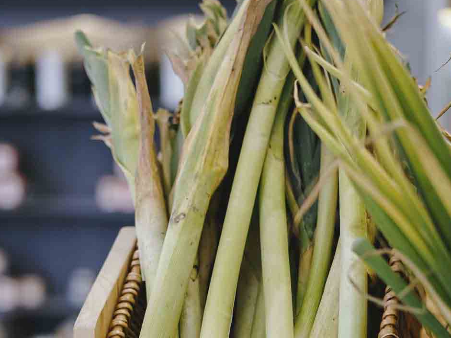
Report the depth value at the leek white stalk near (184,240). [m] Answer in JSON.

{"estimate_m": 1.05}

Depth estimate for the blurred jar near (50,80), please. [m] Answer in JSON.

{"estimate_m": 2.21}

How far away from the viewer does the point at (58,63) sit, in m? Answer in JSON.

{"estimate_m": 2.20}

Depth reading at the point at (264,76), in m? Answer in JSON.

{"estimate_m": 1.07}

